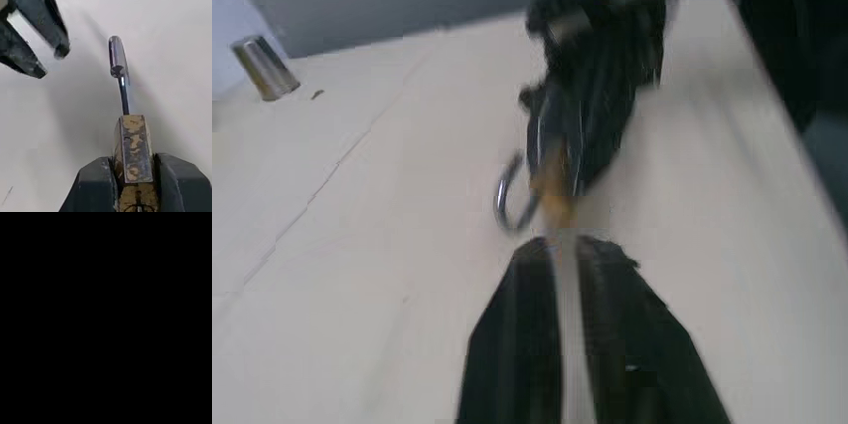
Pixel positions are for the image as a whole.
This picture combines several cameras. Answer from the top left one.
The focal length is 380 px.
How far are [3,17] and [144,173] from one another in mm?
90

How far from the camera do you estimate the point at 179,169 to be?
85 millimetres

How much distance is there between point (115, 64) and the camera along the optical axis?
13.1cm

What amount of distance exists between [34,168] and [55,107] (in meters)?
0.054

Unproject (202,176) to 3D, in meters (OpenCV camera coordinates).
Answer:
(0.021, 0.015, 0.080)

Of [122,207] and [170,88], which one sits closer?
[122,207]

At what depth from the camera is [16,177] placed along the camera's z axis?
24.4cm

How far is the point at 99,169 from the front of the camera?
0.087 m

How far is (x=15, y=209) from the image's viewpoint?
0.226 meters

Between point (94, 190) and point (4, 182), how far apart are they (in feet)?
0.604

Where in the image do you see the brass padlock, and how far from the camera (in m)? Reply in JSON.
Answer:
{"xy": [133, 168], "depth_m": 0.091}

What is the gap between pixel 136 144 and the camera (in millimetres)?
97

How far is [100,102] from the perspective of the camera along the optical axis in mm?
265

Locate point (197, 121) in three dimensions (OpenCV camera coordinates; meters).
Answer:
(0.054, 0.010, 0.222)

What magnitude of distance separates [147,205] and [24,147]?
0.184 meters

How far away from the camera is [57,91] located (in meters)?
0.291
